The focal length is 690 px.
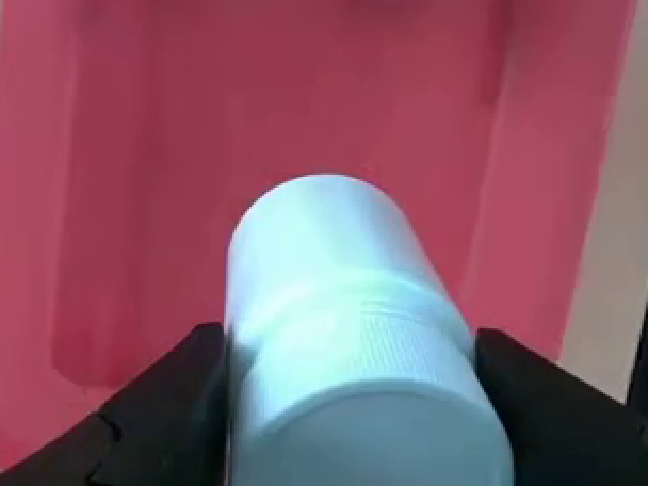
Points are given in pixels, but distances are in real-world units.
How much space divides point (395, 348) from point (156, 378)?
3.0cm

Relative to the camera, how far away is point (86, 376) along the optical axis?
276mm

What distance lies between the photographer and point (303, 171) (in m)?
0.28

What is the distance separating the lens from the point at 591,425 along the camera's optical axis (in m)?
0.07

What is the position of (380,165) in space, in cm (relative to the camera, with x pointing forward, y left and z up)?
(28.0, -2.2, 3.1)

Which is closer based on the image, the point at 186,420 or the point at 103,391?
the point at 186,420

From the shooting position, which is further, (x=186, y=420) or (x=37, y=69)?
(x=37, y=69)

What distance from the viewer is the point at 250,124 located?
0.883 feet

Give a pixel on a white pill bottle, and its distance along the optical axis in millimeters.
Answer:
[357,386], 79 millimeters

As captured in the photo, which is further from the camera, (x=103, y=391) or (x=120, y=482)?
(x=103, y=391)

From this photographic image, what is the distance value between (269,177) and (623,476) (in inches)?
8.64

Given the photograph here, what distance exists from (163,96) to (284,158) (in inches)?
2.06

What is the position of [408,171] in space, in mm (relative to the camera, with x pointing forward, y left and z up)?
(282, -34, 29)

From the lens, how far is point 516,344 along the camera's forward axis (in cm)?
10.1

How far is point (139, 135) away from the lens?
0.864ft

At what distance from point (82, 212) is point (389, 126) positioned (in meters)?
0.12

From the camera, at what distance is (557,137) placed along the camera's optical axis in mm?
244

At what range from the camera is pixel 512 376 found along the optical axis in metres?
0.09
